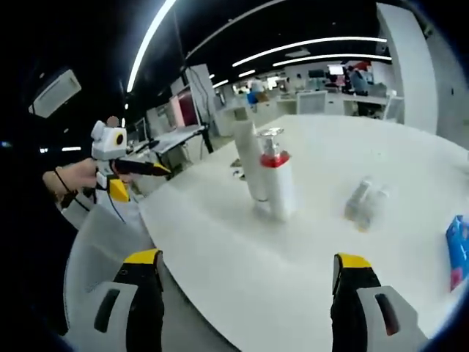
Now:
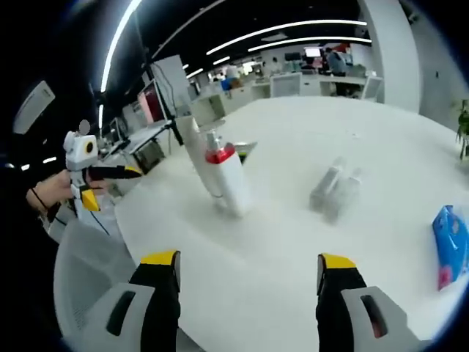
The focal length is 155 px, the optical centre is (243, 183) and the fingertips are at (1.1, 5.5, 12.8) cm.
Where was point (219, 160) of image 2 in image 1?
[275, 164]
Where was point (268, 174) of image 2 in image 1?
[306, 185]
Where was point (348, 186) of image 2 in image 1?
[378, 198]
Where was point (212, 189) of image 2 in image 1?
[257, 193]
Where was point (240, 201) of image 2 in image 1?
[287, 206]
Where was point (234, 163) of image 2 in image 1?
[286, 170]
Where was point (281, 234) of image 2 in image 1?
[319, 238]
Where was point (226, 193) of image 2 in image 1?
[274, 197]
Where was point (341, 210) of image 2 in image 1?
[372, 219]
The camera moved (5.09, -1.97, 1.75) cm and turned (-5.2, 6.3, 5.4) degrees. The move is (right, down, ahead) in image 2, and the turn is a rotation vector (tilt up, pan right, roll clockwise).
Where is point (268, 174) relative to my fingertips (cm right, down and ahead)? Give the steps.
Match in image 1: (306, 185)
Lens distortion: too large to triangulate
Depth ≈ 34.8 cm
Right of the camera = (x − centre x) × depth ÷ focal length = (268 − 243) × 34.8 ÷ 155 = 5.6 cm
Down from the camera = (y − centre y) × depth ÷ focal length = (174 − 183) × 34.8 ÷ 155 = -2.0 cm
From the fingertips = (right, down, depth) − fingertips = (5.6, -2.0, 34.8) − (1.1, 5.5, 12.8) = (4.5, -7.5, 22.0) cm
Between the fingers? no
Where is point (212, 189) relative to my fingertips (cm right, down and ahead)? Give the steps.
Match in image 1: (257, 193)
Lens distortion: small
Corrected for the turn = (257, 193) rotated by (5.2, -6.3, -5.4) degrees = (240, 178)
Parallax in x = 240 − 212 = 28 px
Pixels from centre = 240 − 243 = -3 px
Depth = (focal length × move right − pixels from centre × move ahead) ÷ parallax = (155 × 5.09 − (-3) × 1.75) ÷ 28 = (788.95 − (-5.25)) ÷ 28 = 794.2 ÷ 28 = 28.4 cm
Right of the camera ≈ -5.9 cm
Down from the camera ≈ 1.2 cm
From the fingertips = (right, down, depth) − fingertips = (-5.9, 1.2, 28.4) − (1.1, 5.5, 12.8) = (-7.0, -4.3, 15.6) cm
Between the fingers? no
